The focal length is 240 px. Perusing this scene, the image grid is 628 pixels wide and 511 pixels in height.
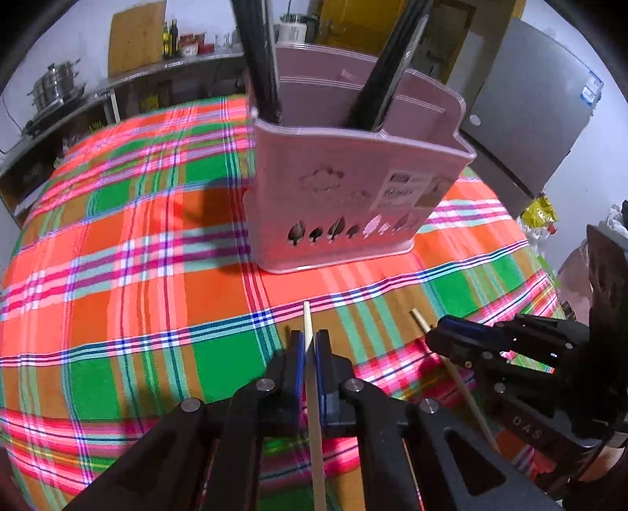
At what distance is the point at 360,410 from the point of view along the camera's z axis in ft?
0.224

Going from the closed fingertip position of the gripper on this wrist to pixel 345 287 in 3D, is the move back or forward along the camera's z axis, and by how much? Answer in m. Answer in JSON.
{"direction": "forward", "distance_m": 0.047}

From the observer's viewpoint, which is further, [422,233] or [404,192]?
[422,233]

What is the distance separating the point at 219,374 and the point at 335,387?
0.085 metres

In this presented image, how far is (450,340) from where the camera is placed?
13.7 centimetres

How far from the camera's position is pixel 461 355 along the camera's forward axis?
0.125 metres

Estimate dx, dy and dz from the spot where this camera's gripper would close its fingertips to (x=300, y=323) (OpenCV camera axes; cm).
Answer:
(-0.7, -0.3, 2.7)

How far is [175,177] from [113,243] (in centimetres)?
9.1

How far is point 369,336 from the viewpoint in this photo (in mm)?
160

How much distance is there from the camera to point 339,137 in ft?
0.303

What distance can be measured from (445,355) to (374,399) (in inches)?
3.94

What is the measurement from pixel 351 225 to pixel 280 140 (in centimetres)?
8.4

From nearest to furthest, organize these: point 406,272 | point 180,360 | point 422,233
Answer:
point 180,360, point 406,272, point 422,233

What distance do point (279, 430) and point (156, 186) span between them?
9.20 inches

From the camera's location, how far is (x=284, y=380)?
0.084 meters

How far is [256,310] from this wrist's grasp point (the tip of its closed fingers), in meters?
0.045

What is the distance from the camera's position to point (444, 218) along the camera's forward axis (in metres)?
0.244

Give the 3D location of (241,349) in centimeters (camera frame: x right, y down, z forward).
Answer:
(-4.3, 4.7, 14.1)

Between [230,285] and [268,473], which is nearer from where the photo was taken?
[268,473]

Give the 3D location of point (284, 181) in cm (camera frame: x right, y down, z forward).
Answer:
(-1.3, -4.5, 11.2)

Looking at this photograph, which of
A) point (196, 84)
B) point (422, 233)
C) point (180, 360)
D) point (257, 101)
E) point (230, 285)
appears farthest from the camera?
point (196, 84)

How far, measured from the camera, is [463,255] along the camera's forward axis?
0.219 m

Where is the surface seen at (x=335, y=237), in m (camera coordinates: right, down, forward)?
(0.017, -0.026, 0.167)

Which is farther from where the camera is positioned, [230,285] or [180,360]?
[230,285]

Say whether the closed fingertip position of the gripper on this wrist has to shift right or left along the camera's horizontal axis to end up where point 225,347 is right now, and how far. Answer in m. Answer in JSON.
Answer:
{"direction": "left", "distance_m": 0.053}

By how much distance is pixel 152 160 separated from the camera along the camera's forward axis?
20.9 centimetres

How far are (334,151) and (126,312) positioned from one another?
16.5cm
